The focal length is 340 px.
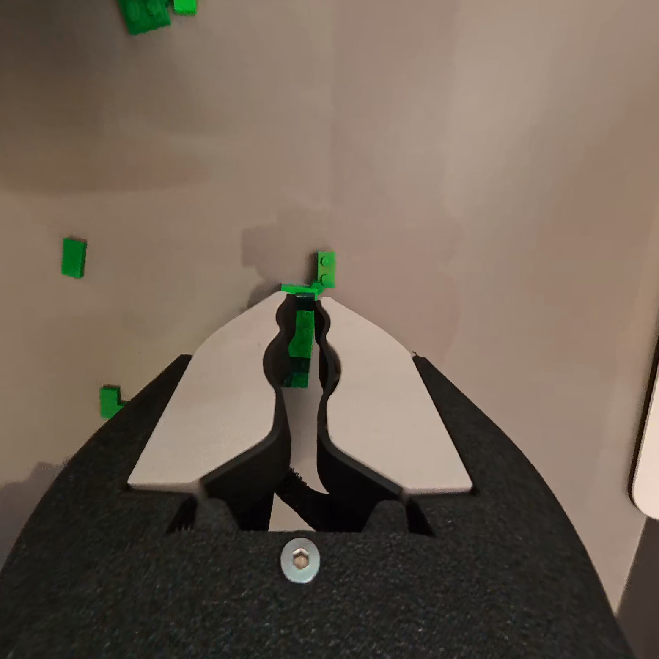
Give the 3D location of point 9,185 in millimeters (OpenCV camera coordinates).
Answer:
(-135, -60, 132)

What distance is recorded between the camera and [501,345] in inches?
7.28

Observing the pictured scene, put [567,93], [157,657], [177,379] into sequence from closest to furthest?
1. [157,657]
2. [177,379]
3. [567,93]

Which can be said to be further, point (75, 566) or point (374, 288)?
point (374, 288)

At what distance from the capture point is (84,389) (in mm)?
161

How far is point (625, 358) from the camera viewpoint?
196 mm

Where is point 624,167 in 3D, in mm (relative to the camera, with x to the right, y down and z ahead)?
(134, -74, 166)

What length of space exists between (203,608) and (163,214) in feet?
0.474

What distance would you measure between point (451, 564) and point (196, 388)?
62mm

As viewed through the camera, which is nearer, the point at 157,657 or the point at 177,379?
the point at 157,657

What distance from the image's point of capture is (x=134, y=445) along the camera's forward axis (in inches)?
2.65

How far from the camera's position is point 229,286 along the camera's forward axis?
157mm

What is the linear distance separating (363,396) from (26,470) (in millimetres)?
197

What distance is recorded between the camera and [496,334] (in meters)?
0.183

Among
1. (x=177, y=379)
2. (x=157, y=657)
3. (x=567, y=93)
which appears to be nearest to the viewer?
(x=157, y=657)

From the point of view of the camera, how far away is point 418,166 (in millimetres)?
153

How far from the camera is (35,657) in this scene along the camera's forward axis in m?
0.039

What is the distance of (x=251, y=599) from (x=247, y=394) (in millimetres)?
43

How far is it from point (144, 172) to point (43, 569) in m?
0.141

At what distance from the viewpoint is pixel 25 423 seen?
0.161 meters

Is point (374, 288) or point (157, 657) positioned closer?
point (157, 657)

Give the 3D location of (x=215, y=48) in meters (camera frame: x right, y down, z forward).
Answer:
(-0.045, -0.111, 0.130)

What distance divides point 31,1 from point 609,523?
15.44 inches
